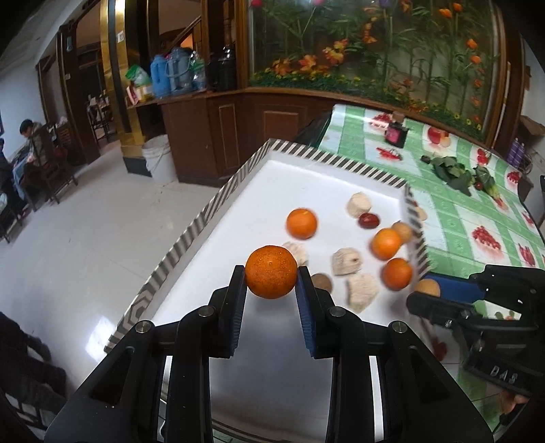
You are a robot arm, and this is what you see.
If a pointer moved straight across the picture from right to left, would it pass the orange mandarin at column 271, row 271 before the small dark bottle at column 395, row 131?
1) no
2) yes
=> 1
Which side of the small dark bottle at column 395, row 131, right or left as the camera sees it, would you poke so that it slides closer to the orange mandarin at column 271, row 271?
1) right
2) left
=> 1
